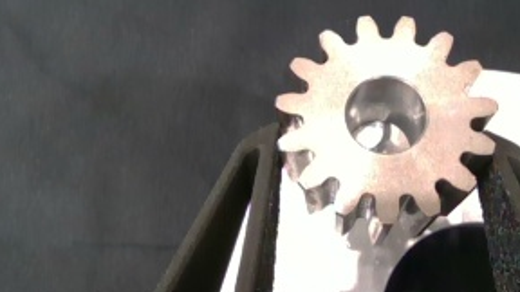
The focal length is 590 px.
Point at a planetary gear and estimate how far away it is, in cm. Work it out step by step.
Position in the image: (356, 114)
Opposite edges: (354, 43), (426, 222)
Apparent size = sqrt((426 - 354)^2 + (222 - 43)^2) = 193 px
Physical size ≈ 3.6 cm
Depth = focal length * physical size / apparent size = 590 * 3.6 / 193 = 11.0 cm
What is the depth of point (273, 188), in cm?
10.0
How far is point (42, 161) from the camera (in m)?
0.172
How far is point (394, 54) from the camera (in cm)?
11.0
